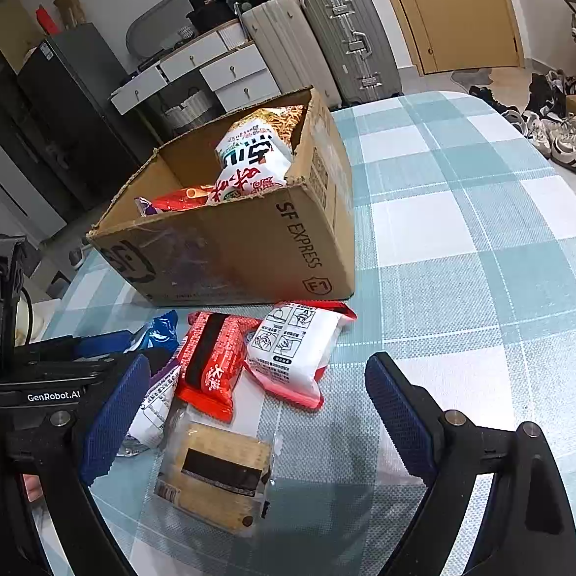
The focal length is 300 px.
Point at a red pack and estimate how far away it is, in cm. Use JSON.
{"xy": [214, 364], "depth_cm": 20.2}
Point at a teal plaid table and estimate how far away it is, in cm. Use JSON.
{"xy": [464, 231], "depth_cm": 20.7}
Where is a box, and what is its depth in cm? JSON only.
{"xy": [243, 241], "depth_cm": 19.5}
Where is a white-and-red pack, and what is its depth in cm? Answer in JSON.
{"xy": [293, 355], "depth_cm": 18.1}
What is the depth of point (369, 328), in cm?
19.9
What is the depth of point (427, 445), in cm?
6.2
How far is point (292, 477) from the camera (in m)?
0.15
